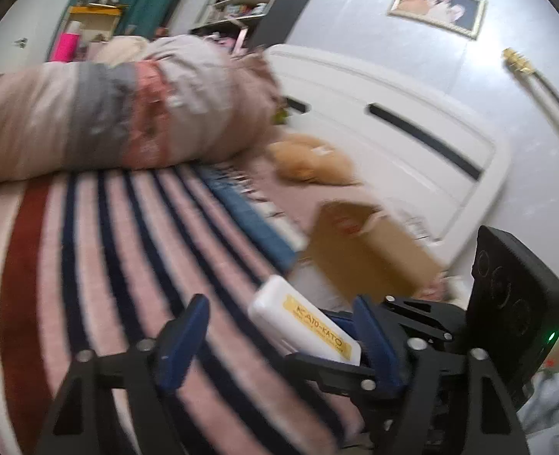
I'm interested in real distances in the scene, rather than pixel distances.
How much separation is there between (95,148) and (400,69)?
120.1cm

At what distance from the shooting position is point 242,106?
0.563 meters

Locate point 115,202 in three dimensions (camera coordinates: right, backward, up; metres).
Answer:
(-0.312, -0.370, 0.050)

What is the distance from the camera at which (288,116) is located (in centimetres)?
110.2

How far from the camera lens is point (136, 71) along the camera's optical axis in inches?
14.84

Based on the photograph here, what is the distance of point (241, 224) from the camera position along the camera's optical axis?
49.3 cm

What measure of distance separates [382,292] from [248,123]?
0.565 metres

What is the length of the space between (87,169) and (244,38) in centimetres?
154.9

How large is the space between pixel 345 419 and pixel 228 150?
2.284 feet

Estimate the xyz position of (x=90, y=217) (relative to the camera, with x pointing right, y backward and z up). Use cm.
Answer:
(-32.3, -30.7, 2.0)

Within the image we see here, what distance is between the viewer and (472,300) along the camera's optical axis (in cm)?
9.1

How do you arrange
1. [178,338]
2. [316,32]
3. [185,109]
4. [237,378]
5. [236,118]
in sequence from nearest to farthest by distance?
1. [178,338]
2. [237,378]
3. [185,109]
4. [236,118]
5. [316,32]

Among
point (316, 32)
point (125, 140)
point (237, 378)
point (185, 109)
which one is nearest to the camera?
point (237, 378)

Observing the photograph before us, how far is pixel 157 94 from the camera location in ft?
1.355

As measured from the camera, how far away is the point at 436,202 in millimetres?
691

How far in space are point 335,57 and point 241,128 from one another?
74.1 cm

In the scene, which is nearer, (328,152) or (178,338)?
(178,338)

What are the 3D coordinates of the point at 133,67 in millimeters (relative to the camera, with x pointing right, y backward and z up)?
(-346, -382, 382)

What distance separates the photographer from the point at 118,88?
34.3 centimetres

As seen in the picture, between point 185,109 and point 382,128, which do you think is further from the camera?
point 382,128

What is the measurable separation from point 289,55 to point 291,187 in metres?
1.006

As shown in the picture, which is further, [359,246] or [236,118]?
[236,118]

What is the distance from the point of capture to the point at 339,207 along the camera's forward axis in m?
0.295
